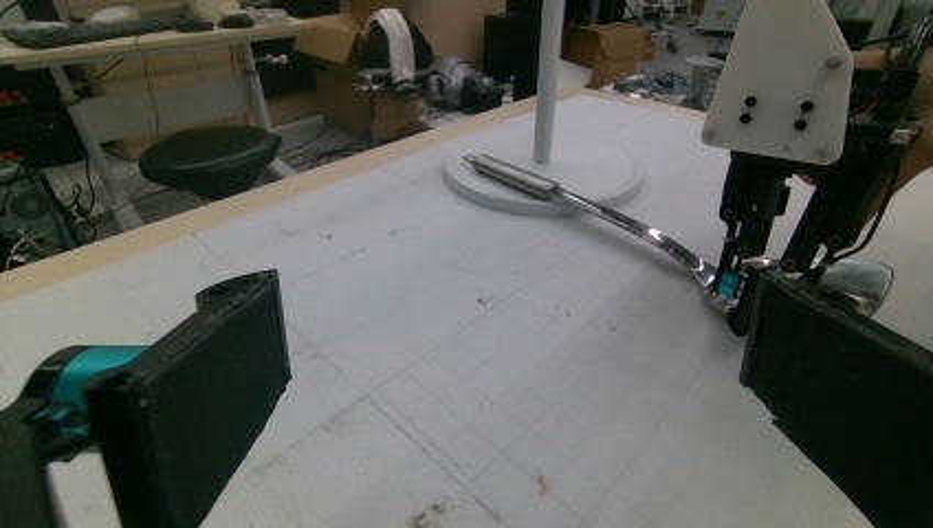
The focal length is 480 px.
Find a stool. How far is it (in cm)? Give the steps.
Pixel: (207, 161)
Opposite edges: (139, 162), (267, 162)
Span in the image = 267 − 139 = 128 px
Physical span ≈ 28.7 cm
Depth = focal length × physical span / span in the image = 480 × 28.7 / 128 = 107.6 cm
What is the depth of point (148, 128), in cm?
173.5
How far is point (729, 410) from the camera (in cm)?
25.6
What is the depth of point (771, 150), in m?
0.210
